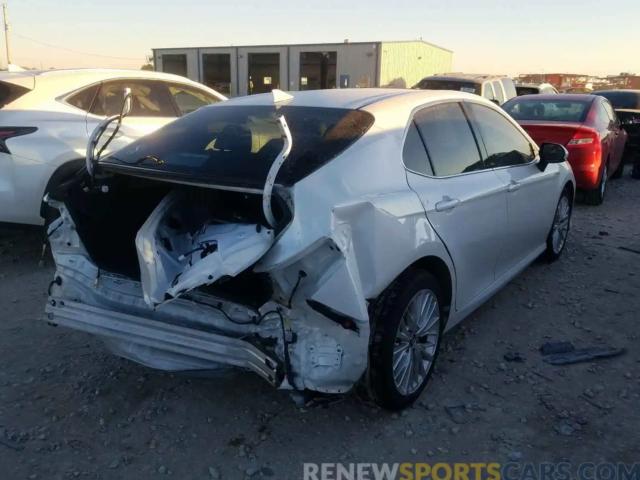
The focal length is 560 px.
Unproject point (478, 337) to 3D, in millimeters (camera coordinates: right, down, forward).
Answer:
(1098, 678, 3875)

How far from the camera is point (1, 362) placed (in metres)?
3.42

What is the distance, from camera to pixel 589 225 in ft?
22.8

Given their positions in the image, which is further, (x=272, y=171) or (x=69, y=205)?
(x=69, y=205)

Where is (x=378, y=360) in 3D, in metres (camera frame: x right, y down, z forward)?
(0.27, 0.57, 2.64)

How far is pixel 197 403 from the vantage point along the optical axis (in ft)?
10.0

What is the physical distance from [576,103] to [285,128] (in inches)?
284

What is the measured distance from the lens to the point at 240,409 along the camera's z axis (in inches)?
118

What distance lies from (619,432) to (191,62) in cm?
3673

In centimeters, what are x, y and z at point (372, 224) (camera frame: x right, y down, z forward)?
(24, -7, 252)

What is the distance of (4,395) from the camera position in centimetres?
307

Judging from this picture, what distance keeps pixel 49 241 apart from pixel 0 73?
316 cm

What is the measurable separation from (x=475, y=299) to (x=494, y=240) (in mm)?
406

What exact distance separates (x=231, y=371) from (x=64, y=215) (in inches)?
50.6

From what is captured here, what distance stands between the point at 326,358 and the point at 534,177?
271 cm

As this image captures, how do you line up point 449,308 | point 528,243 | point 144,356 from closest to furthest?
point 144,356 < point 449,308 < point 528,243

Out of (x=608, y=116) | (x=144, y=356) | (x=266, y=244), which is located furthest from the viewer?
(x=608, y=116)

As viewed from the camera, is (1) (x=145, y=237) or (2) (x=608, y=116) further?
(2) (x=608, y=116)

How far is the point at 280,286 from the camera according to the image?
2.37 meters

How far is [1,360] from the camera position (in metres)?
3.45

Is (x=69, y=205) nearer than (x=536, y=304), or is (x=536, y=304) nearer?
(x=69, y=205)

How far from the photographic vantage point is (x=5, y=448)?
2.65 metres

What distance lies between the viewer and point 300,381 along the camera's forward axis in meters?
2.41
